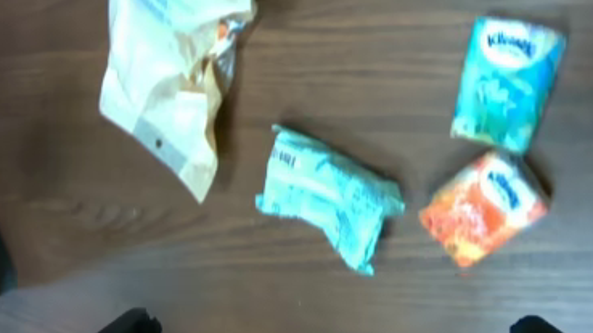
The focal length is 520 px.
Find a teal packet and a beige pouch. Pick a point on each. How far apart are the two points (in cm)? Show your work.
Teal packet: at (322, 190), depth ≈ 39.1 cm
Beige pouch: at (182, 5), depth ≈ 34.8 cm
Gap across the image ≈ 15.7 cm
Depth gap = 39.1 - 34.8 = 4.3 cm
Distance = √(gap across the image² + depth gap²) = √(15.7² + 4.3²) = 16.3 cm
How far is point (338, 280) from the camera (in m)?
0.444
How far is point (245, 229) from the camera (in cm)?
47.1
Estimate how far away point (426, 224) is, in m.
0.359
